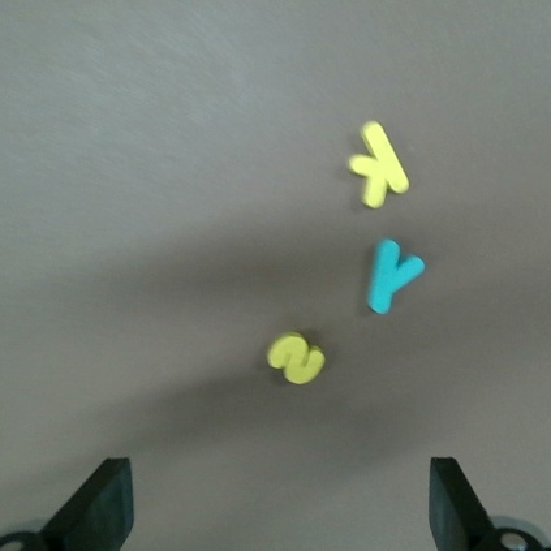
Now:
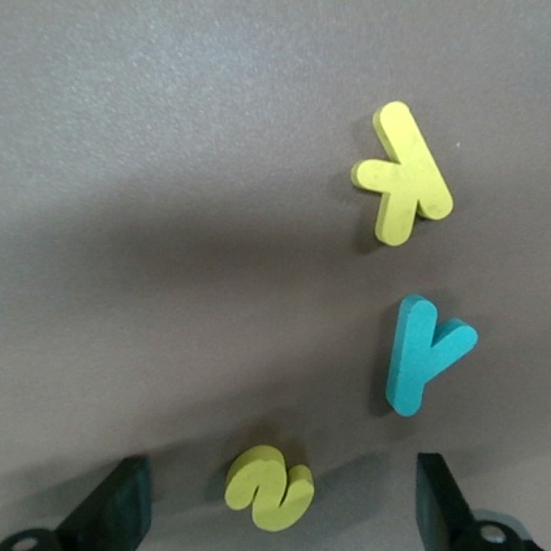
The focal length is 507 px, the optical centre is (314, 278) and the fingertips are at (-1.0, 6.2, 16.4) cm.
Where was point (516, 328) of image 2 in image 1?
[450, 263]
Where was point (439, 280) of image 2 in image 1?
[401, 230]
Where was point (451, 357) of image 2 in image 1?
[408, 277]
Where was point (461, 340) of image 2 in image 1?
[415, 267]
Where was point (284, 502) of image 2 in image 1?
[306, 365]
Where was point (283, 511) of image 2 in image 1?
[305, 371]
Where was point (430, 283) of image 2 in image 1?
[396, 231]
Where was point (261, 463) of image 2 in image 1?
[291, 339]
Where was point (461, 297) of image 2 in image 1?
[415, 241]
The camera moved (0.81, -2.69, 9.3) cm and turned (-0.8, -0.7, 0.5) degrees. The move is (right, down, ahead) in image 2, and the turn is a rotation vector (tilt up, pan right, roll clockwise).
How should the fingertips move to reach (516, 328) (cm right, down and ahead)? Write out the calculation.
In image 1: (450, 263)
Lens distortion: small
With the camera's turn undone = (450, 263) rotated by (0.8, 0.7, -0.5) degrees = (457, 255)
Shift in y = 255 - 328 = -73 px
Pixels from centre = 255 - 278 = -23 px
Depth = (focal length * move down - pixels from centre * move ahead) / shift = (507 * (-2.69) - (-23) * 9.3) / (-73) = (-1363.83 - (-213.9)) / (-73) = -1149.93 / (-73) = 15.8 cm
Right of the camera = (x - centre x) * depth / focal length = (516 - 314) * 15.8 / 507 = 6.3 cm
Down from the camera = (y - centre y) * depth / focal length = (328 - 278) * 15.8 / 507 = 1.6 cm
From the fingertips = (right, down, depth) - fingertips = (6.3, 1.6, 15.8) - (-1.0, 6.2, 16.4) = (7.3, -4.6, -0.6) cm
Between the fingers? no
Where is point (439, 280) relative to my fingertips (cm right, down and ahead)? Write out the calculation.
In image 1: (401, 230)
Lens distortion: small
With the camera's turn undone = (401, 230) rotated by (0.8, 0.7, -0.5) degrees = (407, 222)
Shift in y = 222 - 280 = -58 px
Pixels from centre = 222 - 278 = -56 px
Depth = (focal length * move down - pixels from centre * move ahead) / shift = (507 * (-2.69) - (-56) * 9.3) / (-58) = (-1363.83 - (-520.8)) / (-58) = -843.03 / (-58) = 14.5 cm
Right of the camera = (x - centre x) * depth / focal length = (439 - 314) * 14.5 / 507 = 3.6 cm
Down from the camera = (y - centre y) * depth / focal length = (280 - 278) * 14.5 / 507 = 0.1 cm
From the fingertips = (right, down, depth) - fingertips = (3.6, 0.1, 14.5) - (-1.0, 6.2, 16.4) = (4.6, -6.1, -1.9) cm
Between the fingers? no
